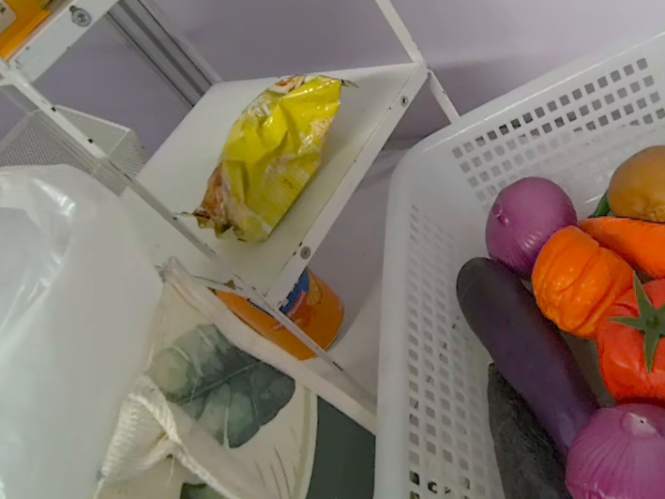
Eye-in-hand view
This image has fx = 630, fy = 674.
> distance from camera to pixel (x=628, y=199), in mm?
About 408 mm
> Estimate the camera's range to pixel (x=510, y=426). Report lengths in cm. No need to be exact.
About 38 cm
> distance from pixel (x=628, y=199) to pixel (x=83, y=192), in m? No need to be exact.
About 0.33 m
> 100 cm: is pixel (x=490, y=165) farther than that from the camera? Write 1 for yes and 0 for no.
0
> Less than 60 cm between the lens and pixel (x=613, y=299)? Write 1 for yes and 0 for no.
1
